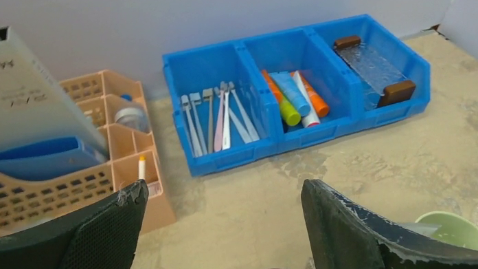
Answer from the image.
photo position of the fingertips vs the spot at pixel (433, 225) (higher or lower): higher
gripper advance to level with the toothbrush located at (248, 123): 33 cm
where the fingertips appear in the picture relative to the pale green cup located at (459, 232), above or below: above
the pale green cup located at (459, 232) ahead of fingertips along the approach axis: 6 cm
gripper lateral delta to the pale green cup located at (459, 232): right by 25 cm
